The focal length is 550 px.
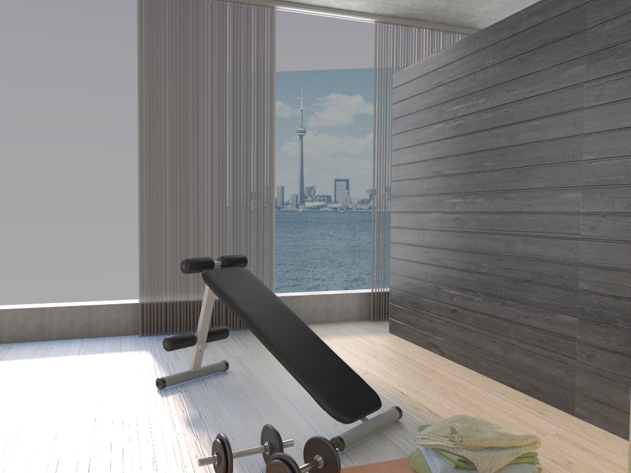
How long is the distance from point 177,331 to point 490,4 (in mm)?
3760

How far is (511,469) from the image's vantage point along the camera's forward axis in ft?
6.33

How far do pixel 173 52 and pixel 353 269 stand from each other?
30.1 meters

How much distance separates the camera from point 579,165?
2.67 metres

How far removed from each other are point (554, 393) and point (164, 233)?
3013 millimetres

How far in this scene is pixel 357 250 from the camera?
33918 millimetres

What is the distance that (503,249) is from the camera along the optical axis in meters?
3.21

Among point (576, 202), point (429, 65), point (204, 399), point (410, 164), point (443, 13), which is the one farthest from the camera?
point (443, 13)

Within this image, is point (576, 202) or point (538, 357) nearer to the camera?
point (576, 202)

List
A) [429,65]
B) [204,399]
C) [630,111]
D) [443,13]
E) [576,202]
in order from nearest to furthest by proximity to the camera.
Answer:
[630,111], [576,202], [204,399], [429,65], [443,13]

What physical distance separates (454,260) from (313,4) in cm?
253

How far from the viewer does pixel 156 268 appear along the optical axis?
4.38 meters

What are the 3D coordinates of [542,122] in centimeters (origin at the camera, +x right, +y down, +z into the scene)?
(121, -61, 290)

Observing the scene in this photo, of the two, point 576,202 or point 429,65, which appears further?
point 429,65

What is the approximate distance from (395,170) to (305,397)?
2.17 m

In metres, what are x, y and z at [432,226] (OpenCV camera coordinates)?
(0.84, -0.07, 3.93)

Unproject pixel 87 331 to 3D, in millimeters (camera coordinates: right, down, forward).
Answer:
(-1788, 746, 4281)

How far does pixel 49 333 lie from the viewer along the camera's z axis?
4.19 meters

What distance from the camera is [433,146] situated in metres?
3.91

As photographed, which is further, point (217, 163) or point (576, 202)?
point (217, 163)

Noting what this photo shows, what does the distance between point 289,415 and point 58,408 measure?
46.4 inches

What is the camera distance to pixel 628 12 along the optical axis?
2410mm

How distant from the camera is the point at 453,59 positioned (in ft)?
12.0
